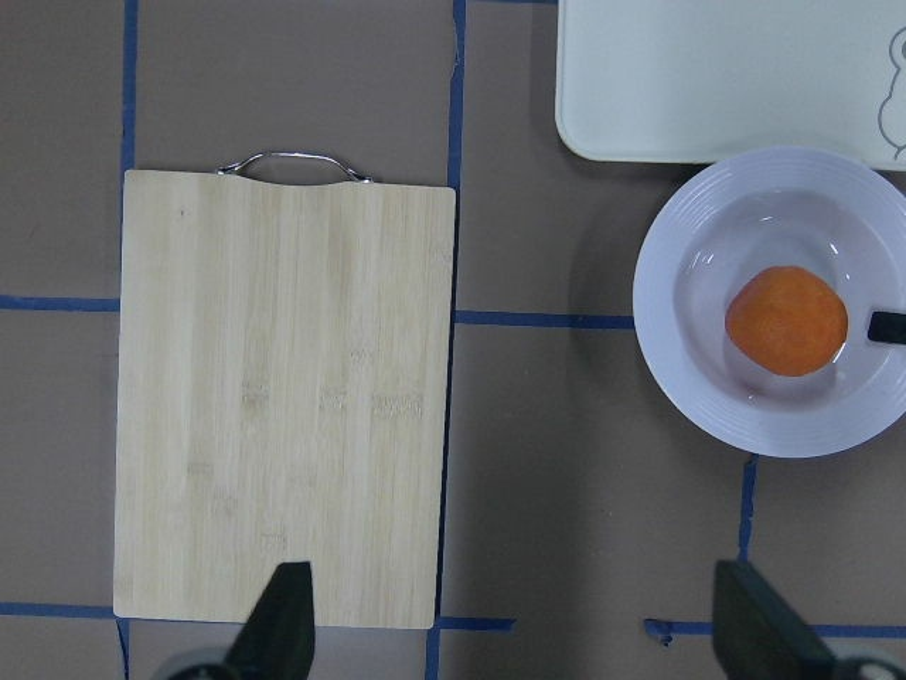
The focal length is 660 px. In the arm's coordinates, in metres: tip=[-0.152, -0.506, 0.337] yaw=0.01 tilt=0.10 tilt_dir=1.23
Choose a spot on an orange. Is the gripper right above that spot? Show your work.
Orange: pixel (787, 322)
Spot straight below the gripper: (461, 411)
Offset right in the image ~ 0.224 m
Offset up in the image ~ 0.063 m
Image right, in the arm's axes = (cos(yaw), sin(yaw)) = (cos(0.01), sin(0.01)) = (1.000, 0.010)
Image up, in the arm's axes = (-sin(yaw), cos(yaw)) = (-0.010, 1.000)
Move = offset right * image right + offset up * image up = 0.224 * (1.000, 0.010) + 0.063 * (-0.010, 1.000) = (0.223, 0.065) m
New position = tip + move = (-0.152, -0.506) + (0.223, 0.065) = (0.071, -0.441) m
Distance to move = sqrt(0.223**2 + 0.065**2) = 0.232 m
Lined up (within 0.02 m)? 0.232 >= 0.02, so no
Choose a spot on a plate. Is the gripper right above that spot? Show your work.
Plate: pixel (813, 208)
Spot straight below the gripper: (461, 411)
Offset right in the image ~ 0.260 m
Offset up in the image ~ 0.145 m
Image right, in the arm's axes = (cos(yaw), sin(yaw)) = (cos(0.01), sin(0.01)) = (1.000, 0.010)
Image up, in the arm's axes = (-sin(yaw), cos(yaw)) = (-0.010, 1.000)
Move = offset right * image right + offset up * image up = 0.260 * (1.000, 0.010) + 0.145 * (-0.010, 1.000) = (0.259, 0.148) m
New position = tip + move = (-0.152, -0.506) + (0.259, 0.148) = (0.107, -0.358) m
Distance to move = sqrt(0.259**2 + 0.148**2) = 0.298 m
Lined up (within 0.02 m)? 0.298 >= 0.02, so no
